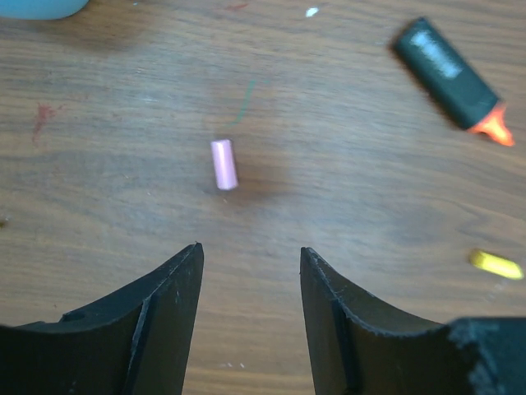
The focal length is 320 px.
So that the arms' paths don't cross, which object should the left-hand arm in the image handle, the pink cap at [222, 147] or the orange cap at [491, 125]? The pink cap
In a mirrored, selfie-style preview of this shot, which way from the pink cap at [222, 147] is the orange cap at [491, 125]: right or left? Left
